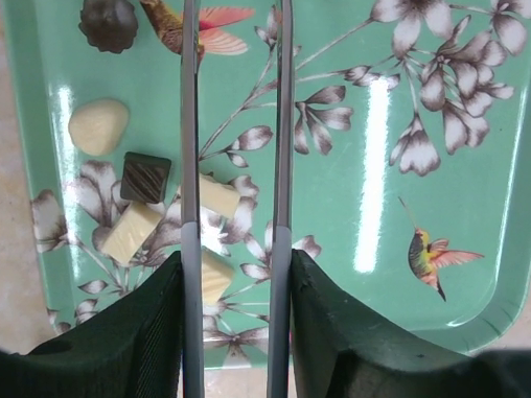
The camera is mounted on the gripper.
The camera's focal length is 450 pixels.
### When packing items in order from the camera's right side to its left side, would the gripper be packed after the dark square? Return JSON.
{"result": "no"}

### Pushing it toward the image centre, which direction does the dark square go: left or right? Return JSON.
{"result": "right"}

